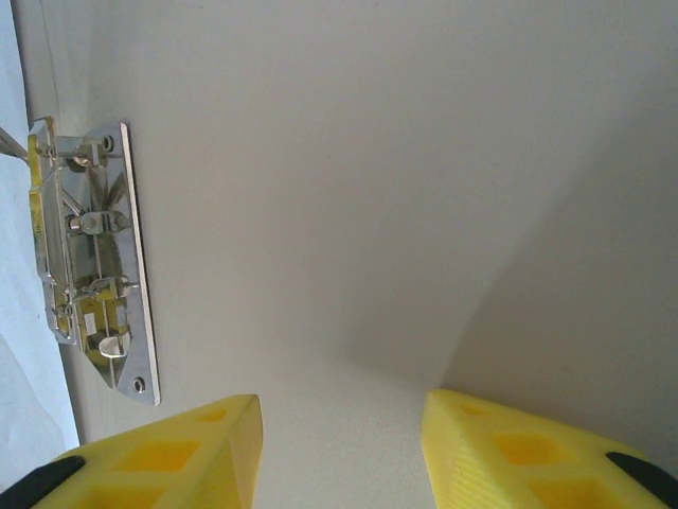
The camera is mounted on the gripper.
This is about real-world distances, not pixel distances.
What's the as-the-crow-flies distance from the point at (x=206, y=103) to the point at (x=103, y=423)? Around 15 centimeters, point to point.
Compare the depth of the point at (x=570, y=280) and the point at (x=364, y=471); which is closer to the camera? That would be the point at (x=570, y=280).
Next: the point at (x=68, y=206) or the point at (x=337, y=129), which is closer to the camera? The point at (x=337, y=129), it seems.
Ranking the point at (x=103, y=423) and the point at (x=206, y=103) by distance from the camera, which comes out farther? My answer is the point at (x=103, y=423).
